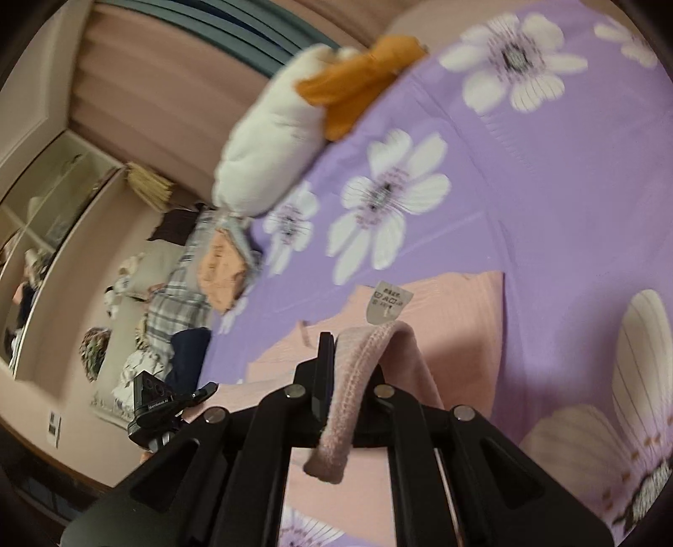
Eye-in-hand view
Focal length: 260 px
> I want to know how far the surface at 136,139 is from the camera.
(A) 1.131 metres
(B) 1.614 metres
(A) 1.131 metres
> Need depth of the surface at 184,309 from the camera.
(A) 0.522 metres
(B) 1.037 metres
(B) 1.037 metres
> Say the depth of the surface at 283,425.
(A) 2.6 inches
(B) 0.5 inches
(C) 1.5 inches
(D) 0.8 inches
(A) 2.6 inches
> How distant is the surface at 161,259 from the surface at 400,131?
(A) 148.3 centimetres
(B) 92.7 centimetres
(A) 148.3 centimetres
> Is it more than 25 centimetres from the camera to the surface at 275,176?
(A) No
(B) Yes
(B) Yes
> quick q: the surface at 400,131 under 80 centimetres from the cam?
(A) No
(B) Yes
(B) Yes
